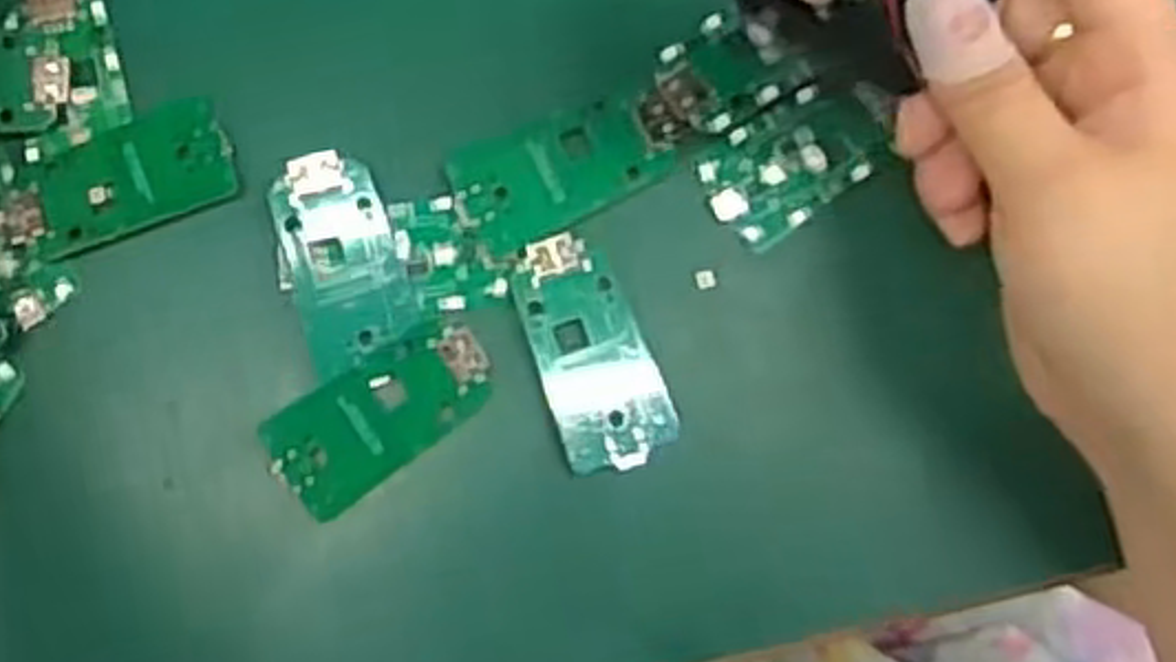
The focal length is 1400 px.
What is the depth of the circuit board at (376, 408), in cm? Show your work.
Edges: (282, 482), (480, 344)
Real size ≈ 6.5 cm
Size in the image = √((480 − 282)² + (482 − 344)²) = 241 px
Depth = focal length × real size / size in the image = 1400 × 6.5 / 241 = 37.8 cm
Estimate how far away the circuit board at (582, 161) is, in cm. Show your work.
Edges: (448, 193), (687, 95)
Real size ≈ 7.2 cm
Size in the image = √((687 − 448)² + (193 − 95)²) = 258 px
Depth = focal length × real size / size in the image = 1400 × 7.2 / 258 = 39.1 cm
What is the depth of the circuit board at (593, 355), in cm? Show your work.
Edges: (550, 238), (634, 470)
Real size ≈ 6.7 cm
Size in the image = √((634 − 550)² + (470 − 238)²) = 247 px
Depth = focal length × real size / size in the image = 1400 × 6.7 / 247 = 38.0 cm
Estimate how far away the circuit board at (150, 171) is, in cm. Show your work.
Edges: (38, 212), (230, 141)
Real size ≈ 5.7 cm
Size in the image = √((230 − 38)² + (212 − 141)²) = 205 px
Depth = focal length × real size / size in the image = 1400 × 5.7 / 205 = 38.9 cm
